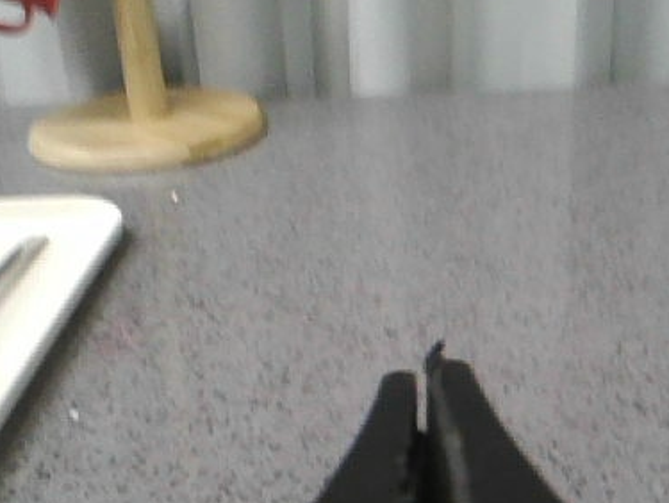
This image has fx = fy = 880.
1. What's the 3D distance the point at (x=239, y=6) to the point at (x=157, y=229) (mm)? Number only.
255
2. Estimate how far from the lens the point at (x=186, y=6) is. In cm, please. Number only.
65.7
